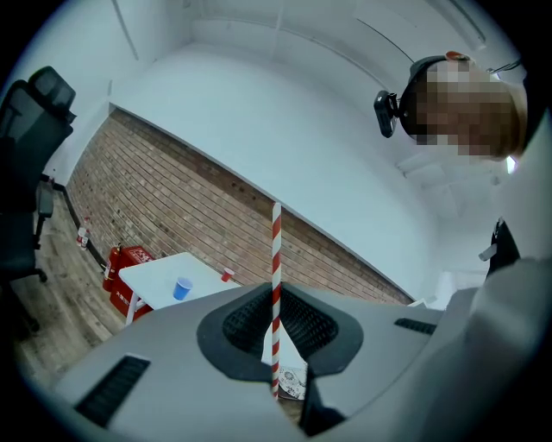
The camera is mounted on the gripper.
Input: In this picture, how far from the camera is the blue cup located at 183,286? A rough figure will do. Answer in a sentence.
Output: The blue cup located at 183,286 is at a depth of 409 mm.
